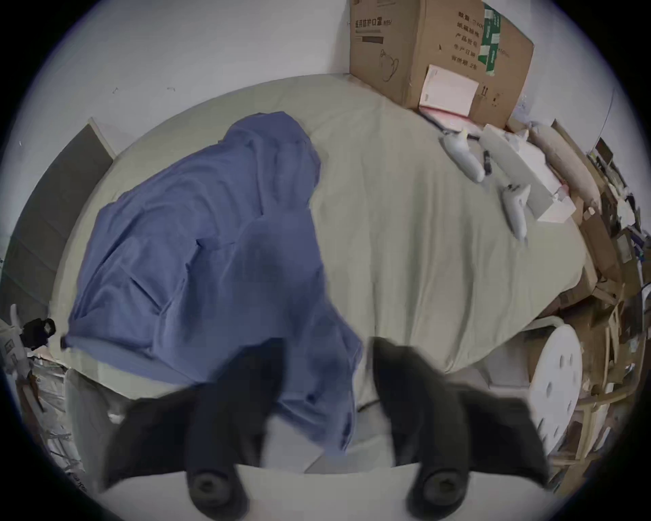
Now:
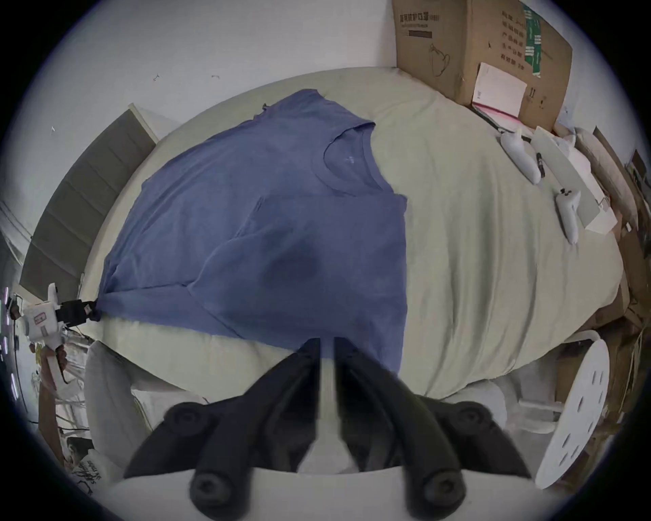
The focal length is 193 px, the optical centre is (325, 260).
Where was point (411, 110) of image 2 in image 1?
[354, 118]
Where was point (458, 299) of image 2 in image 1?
[381, 308]
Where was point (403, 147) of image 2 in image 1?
[336, 158]
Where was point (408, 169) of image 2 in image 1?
[338, 181]
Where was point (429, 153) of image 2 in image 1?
[362, 162]
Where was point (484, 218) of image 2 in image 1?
[415, 224]
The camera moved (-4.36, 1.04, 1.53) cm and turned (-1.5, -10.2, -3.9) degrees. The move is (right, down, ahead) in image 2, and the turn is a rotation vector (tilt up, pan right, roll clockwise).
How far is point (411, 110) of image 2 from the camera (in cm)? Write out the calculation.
In image 1: (354, 118)
Lens distortion: too large to triangulate
Depth by eye ≈ 31.5 cm
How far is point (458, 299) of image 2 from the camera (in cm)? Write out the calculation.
In image 1: (381, 308)
Lens distortion: too large to triangulate
Depth by eye ≈ 15.4 cm
